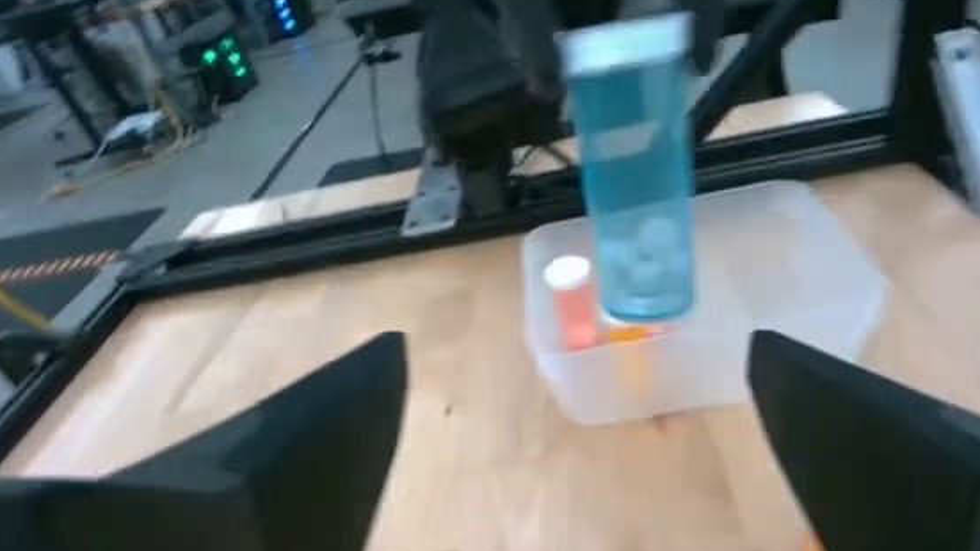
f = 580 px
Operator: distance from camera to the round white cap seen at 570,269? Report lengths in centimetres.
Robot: 35.2 cm.
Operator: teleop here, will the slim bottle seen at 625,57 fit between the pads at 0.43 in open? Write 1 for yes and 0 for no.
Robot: 0
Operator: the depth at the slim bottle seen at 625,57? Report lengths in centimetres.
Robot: 10.2 cm.
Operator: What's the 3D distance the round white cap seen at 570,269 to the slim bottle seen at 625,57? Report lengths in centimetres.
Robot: 25.4 cm.
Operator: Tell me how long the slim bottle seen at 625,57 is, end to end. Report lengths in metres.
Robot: 0.057 m.
